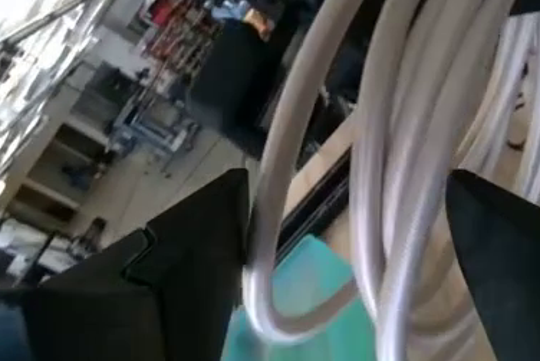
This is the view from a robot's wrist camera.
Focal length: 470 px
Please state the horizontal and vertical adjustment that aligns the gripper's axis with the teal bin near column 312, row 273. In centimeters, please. Move 1.7 cm left and 29.5 cm down.
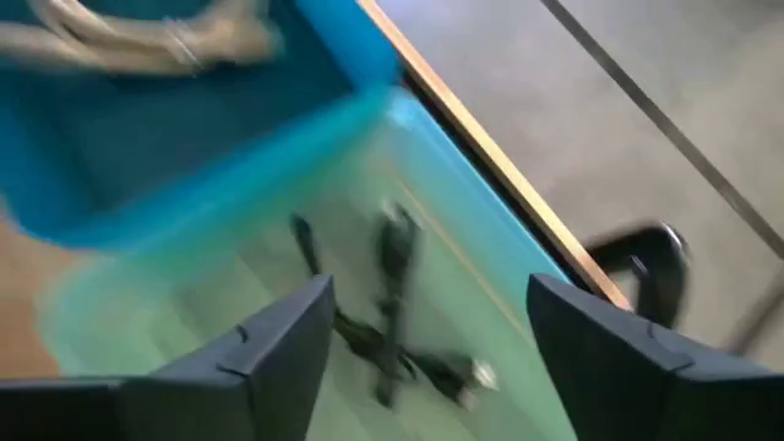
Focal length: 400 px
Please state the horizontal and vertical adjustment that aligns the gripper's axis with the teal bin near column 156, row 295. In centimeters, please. Move 14.7 cm left and 6.0 cm down.
